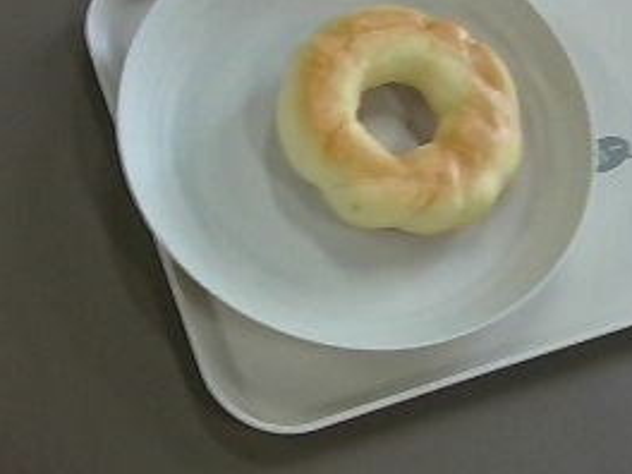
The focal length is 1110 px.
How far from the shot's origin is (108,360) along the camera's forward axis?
438mm

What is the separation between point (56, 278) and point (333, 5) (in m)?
0.173

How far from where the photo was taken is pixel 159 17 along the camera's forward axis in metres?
0.465

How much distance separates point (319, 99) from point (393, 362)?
0.111 meters

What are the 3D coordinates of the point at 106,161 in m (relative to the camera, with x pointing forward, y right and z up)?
(0.469, -0.088, 0.032)

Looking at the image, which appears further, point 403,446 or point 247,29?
point 247,29

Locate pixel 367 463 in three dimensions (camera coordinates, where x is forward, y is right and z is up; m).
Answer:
(0.436, 0.020, -0.089)

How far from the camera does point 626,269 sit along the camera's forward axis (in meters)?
0.478

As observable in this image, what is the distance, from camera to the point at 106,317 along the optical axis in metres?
0.444

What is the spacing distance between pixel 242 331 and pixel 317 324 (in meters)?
0.030

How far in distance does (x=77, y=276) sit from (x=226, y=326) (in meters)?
0.064

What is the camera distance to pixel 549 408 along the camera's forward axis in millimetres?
453

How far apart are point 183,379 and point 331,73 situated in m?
0.139

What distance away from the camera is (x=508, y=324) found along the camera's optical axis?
18.13 inches

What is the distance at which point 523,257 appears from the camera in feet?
1.520

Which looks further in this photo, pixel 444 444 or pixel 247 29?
pixel 247 29

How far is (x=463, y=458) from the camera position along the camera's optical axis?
442 millimetres

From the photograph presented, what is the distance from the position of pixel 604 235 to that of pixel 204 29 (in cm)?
19.4

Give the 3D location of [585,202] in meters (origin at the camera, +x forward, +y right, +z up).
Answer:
(0.458, 0.110, 0.014)

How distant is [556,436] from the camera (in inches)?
17.70
